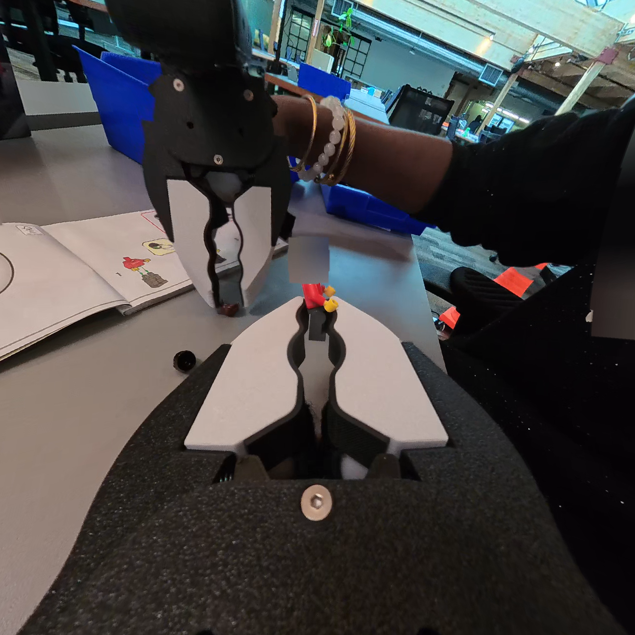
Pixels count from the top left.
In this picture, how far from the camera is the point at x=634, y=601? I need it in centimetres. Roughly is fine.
16 cm
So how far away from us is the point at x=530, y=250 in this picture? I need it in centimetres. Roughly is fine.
31 cm
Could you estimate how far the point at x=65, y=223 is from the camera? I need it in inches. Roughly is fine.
9 in
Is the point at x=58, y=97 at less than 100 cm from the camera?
yep
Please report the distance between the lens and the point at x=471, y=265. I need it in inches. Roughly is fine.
98 in
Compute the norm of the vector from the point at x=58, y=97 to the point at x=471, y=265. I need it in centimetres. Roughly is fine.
276 cm
